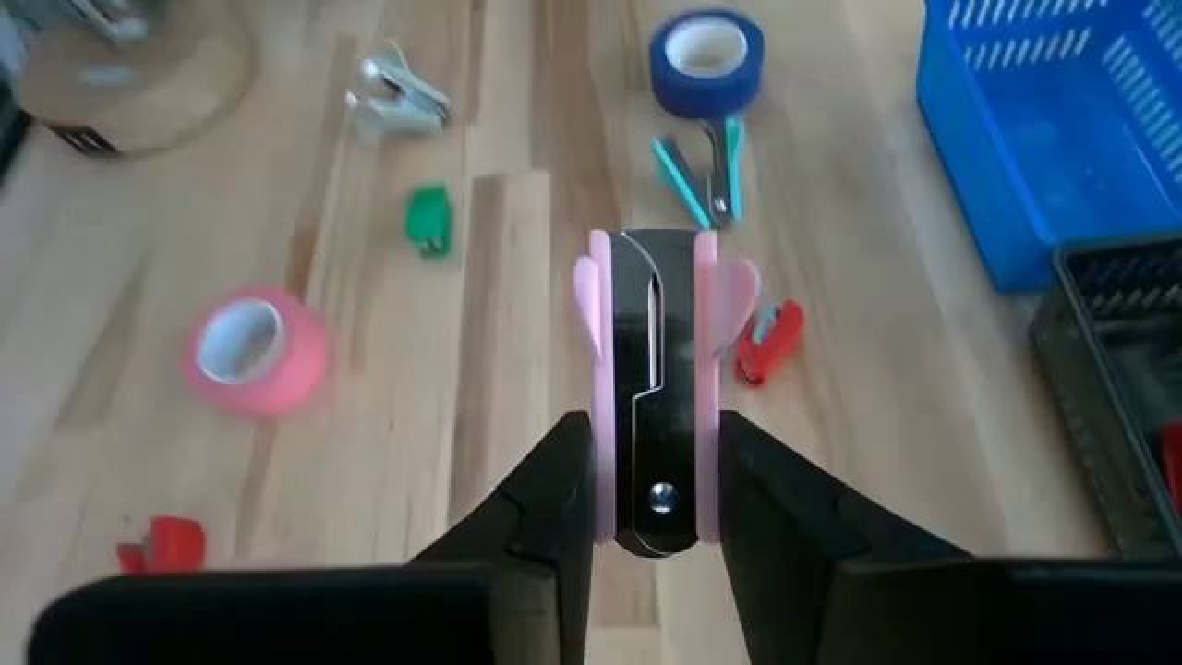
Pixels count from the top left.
[request] gripper aperture needed for the pink tape roll located at (231,361)? Measure in inches. Format: JSON
[reply] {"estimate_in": 2.5}
[request] How long would a straight line from the blue tape roll located at (708,43) to the teal staple remover located at (711,194) be? Measure in inches. Format: JSON
[reply] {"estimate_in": 3.9}
[request] depth from camera for the blue tape roll located at (708,43)
Measure in inches. Format: JSON
[reply] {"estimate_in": 13.0}
